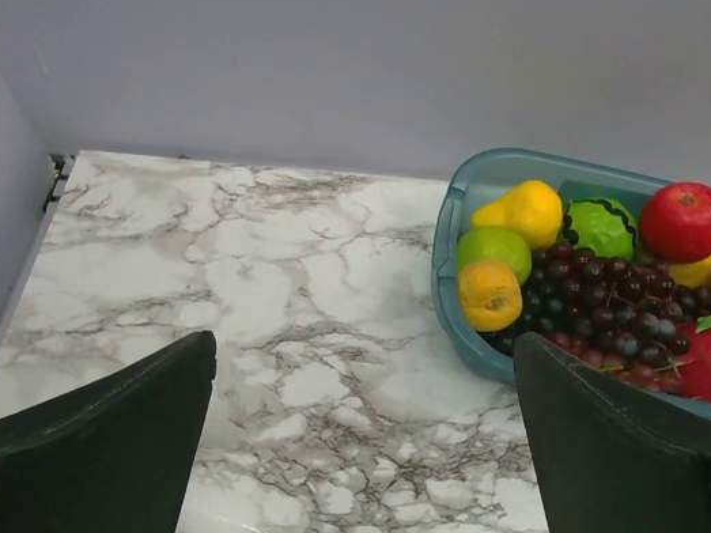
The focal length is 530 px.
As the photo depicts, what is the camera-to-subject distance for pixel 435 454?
17.51 inches

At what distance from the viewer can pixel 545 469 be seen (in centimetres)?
11.8

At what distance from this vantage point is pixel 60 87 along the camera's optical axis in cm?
52.7

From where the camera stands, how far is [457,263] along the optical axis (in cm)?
49.1

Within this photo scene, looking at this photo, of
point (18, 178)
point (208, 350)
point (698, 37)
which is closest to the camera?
point (208, 350)

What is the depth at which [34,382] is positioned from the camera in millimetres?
450

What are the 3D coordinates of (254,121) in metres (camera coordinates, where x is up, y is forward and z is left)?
(0.148, 0.556, 0.103)

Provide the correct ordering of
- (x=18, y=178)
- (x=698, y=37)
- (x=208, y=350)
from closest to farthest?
(x=208, y=350), (x=698, y=37), (x=18, y=178)

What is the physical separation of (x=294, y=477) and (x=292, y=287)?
0.177 m

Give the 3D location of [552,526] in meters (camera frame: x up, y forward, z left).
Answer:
(-0.058, 0.113, -0.044)

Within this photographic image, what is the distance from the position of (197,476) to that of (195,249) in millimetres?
217

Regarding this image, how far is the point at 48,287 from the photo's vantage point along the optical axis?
1.634 ft

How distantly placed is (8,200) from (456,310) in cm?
43.9

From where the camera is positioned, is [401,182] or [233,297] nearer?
[233,297]

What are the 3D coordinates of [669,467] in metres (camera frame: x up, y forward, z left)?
(-0.026, 0.065, -0.041)

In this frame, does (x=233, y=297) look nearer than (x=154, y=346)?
No

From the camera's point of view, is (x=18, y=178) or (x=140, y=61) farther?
(x=18, y=178)

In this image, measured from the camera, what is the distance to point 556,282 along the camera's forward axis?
1.542ft

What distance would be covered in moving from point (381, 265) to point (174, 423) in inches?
16.78

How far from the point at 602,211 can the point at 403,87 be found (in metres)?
0.227

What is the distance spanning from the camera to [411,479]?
0.432 m

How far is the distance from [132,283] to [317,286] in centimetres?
17.2

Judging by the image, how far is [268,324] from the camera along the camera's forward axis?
497 mm
